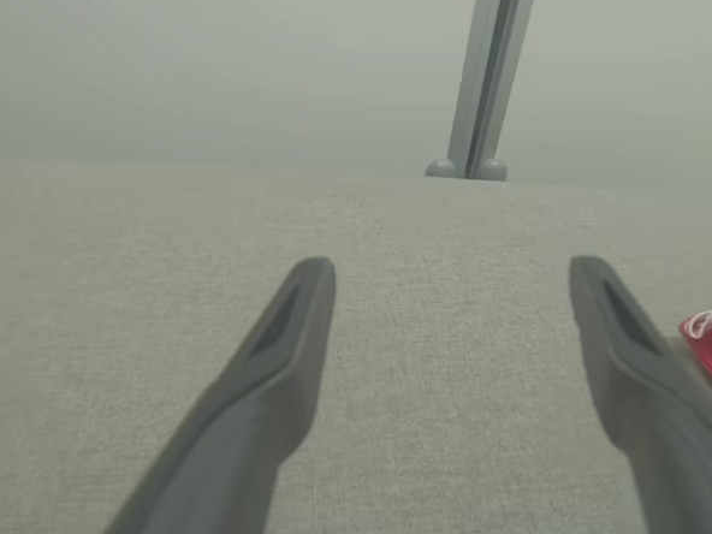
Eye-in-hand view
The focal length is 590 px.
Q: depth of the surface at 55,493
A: Around 8.7 inches.
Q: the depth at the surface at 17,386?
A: Around 10.0 inches.
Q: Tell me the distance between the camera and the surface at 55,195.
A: Around 15.0 inches.
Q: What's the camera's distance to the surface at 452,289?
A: Around 12.4 inches.
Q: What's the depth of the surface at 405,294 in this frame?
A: Around 12.2 inches.
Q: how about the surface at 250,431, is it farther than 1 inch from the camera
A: Yes.
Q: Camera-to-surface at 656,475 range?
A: Around 2.7 inches.
